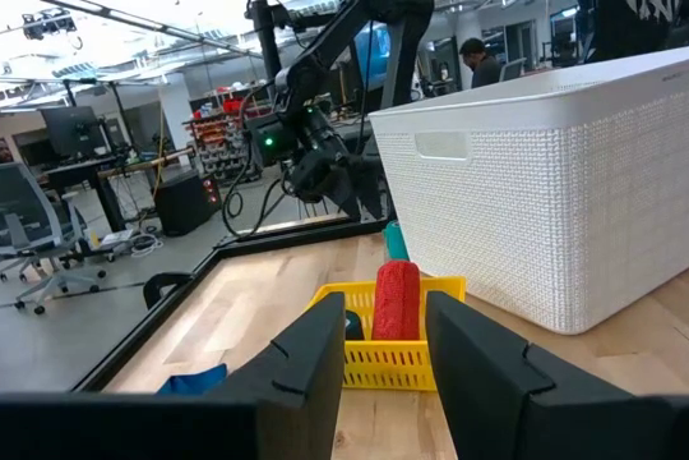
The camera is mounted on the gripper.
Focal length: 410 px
Tell me the sideways distance I'd have to cover to line up with the white perforated bin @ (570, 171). [cm] Answer: Right 15.3 cm.
How far are you from the basket @ (387, 363)? Measure from the fingertips. [cm] Answer: About 25.3 cm.
How far must the end effector move forward until its tips are level with the white perforated bin? [cm] Answer: About 20.6 cm.
